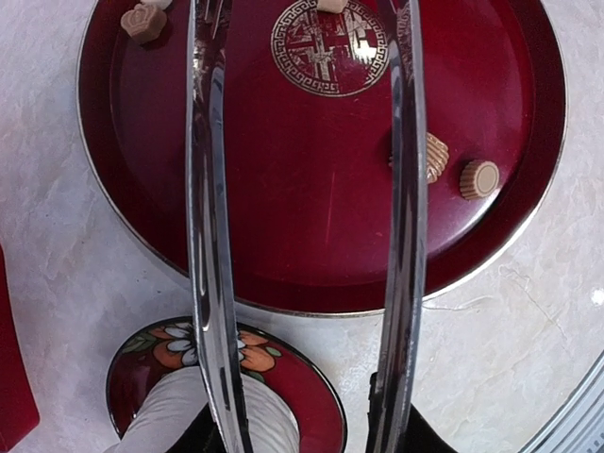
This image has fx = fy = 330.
> Suppose the photo fades out column by column, beginning on the right. Is the chocolate at (143,23) gone before the middle of the picture?
No
> If a left-to-right scan line sweeps across the photo, does it pass the gripper after or before the chocolate at (143,23)?
After
